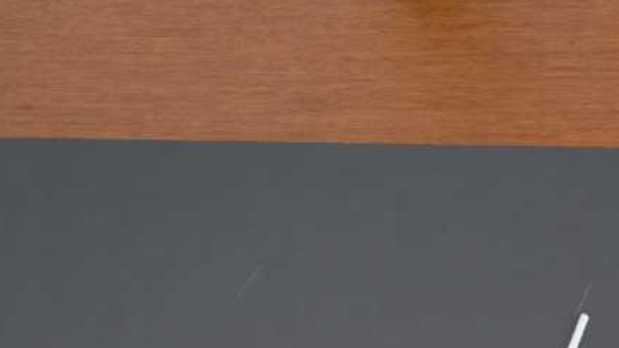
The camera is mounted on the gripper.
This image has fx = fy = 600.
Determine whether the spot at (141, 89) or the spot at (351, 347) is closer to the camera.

The spot at (351, 347)

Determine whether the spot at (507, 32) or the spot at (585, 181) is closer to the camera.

The spot at (585, 181)

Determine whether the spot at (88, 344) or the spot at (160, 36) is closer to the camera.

The spot at (88, 344)

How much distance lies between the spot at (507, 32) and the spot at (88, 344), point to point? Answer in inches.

71.8 inches

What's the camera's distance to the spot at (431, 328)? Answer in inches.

19.2 inches

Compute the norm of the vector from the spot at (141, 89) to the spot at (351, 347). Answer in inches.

71.3 inches

